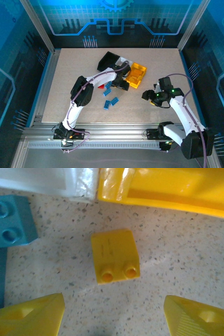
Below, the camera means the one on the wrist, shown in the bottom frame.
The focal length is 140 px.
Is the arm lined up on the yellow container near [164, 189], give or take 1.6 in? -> no
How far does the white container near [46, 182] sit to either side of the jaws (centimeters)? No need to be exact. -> 3 cm left
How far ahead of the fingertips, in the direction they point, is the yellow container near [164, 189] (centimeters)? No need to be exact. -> 1 cm
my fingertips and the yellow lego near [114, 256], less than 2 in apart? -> yes
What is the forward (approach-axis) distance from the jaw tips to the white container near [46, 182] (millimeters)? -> 7 mm
